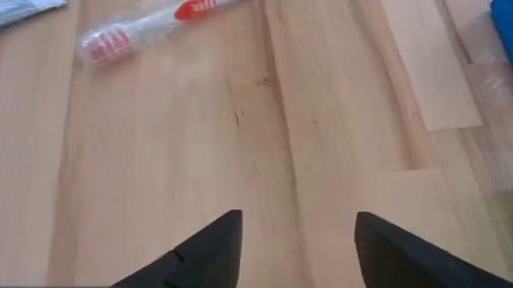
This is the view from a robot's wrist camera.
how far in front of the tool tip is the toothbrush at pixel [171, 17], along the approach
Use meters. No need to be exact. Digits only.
0.16
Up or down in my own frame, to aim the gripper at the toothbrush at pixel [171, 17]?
up
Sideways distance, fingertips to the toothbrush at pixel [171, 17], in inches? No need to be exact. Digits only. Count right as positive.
-3
